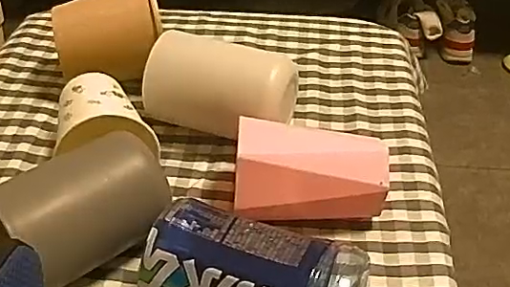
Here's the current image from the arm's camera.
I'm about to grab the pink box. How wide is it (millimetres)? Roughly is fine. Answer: 57
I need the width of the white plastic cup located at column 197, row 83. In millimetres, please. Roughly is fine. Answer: 67
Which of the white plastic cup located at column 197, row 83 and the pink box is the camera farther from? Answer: white plastic cup
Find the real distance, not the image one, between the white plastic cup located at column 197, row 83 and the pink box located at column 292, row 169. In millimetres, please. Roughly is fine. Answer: 106
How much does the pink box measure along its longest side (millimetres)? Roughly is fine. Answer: 94
